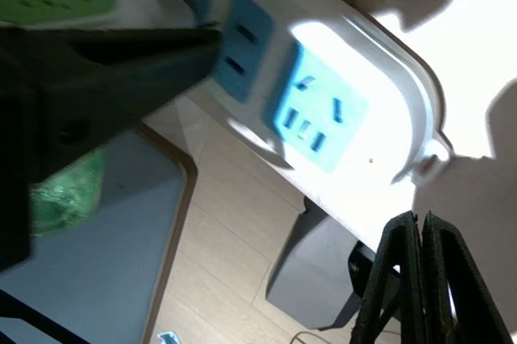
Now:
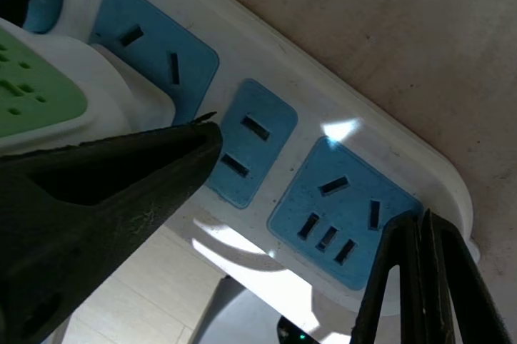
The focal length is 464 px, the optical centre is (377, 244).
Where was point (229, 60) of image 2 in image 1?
out of view
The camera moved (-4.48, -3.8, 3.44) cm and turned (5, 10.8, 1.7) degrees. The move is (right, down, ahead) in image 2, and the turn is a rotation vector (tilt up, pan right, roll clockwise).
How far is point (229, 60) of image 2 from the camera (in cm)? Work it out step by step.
In image 1: out of view, so can't triangulate
Depth ≈ 14.6 cm
